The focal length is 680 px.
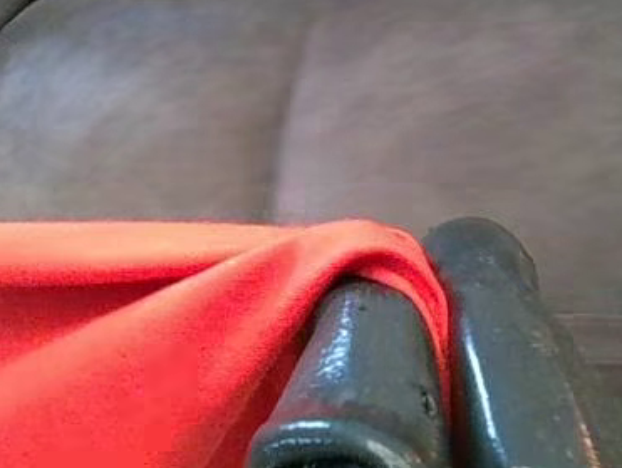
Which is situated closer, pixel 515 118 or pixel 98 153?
pixel 515 118

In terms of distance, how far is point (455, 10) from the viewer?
56.5cm

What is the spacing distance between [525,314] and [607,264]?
0.387 meters

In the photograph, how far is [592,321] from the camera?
1.408ft

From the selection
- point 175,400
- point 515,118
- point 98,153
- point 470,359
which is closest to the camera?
point 470,359

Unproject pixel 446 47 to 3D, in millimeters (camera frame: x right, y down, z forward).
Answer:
(108, -149, 535)

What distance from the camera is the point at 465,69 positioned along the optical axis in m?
0.511

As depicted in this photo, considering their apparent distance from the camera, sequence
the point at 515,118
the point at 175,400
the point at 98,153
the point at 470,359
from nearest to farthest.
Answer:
the point at 470,359 < the point at 175,400 < the point at 515,118 < the point at 98,153

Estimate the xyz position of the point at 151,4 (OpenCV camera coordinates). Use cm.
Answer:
(-18.0, -26.0, 75.1)

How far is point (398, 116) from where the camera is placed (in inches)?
20.05

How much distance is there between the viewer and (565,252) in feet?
1.406

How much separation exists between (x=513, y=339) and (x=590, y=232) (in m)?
0.392

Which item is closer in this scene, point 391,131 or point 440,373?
point 440,373

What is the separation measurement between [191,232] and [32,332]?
0.133ft

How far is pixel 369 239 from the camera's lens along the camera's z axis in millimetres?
77

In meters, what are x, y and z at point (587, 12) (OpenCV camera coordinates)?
(0.212, -0.169, 0.511)

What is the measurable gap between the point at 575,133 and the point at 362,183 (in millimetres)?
149

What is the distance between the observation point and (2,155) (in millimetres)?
611

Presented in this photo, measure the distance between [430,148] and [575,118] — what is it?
0.327 feet

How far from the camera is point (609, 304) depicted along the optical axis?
42.3 cm

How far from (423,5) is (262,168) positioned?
21.0cm

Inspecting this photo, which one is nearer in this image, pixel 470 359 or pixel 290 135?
pixel 470 359

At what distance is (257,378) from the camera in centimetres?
8.0
